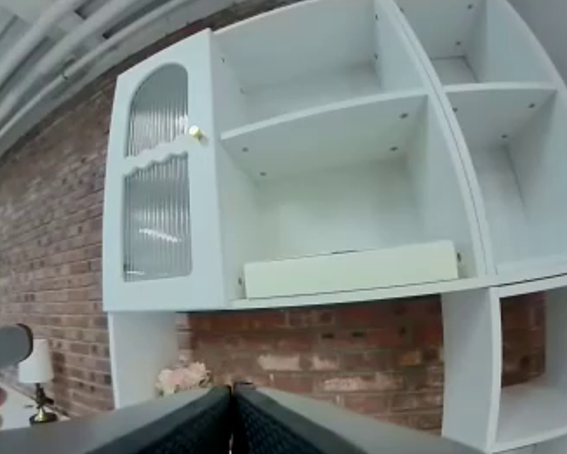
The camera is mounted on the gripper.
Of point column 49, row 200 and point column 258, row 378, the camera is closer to point column 258, row 378.
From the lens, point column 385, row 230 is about 62.9 cm away.
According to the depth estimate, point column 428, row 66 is 43.3 cm from the camera.
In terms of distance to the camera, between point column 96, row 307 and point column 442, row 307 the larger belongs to point column 96, row 307.
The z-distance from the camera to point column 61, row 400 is 81.2 cm.
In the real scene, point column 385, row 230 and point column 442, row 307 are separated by 21.7 cm, point to point.
